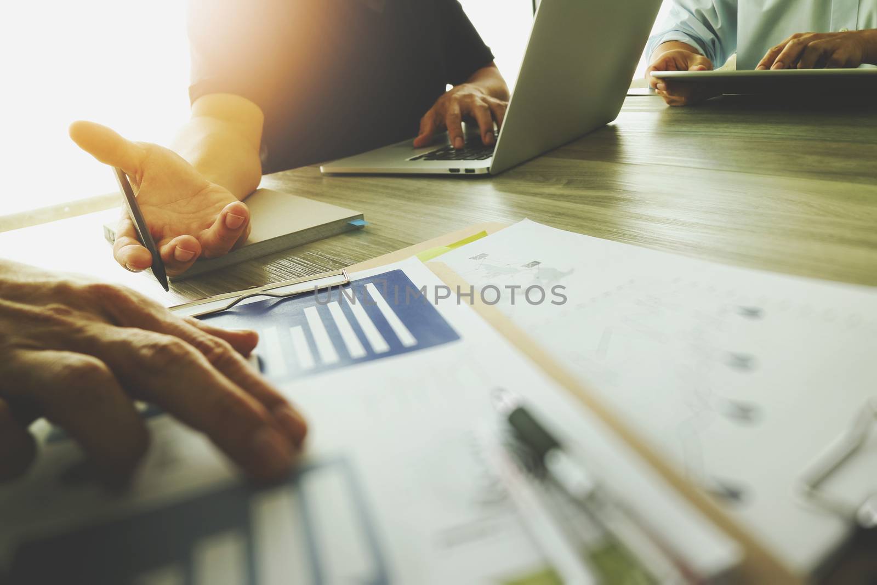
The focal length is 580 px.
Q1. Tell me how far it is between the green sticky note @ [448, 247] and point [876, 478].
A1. 25.6 cm

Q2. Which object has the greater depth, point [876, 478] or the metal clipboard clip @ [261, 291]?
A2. the metal clipboard clip @ [261, 291]

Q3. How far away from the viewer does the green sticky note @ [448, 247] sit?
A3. 39.0 cm

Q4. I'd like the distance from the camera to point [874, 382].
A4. 23.1 cm

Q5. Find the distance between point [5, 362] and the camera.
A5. 26.2 cm

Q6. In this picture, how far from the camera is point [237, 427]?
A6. 22.5 cm

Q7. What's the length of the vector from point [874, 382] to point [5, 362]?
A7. 37.0 cm

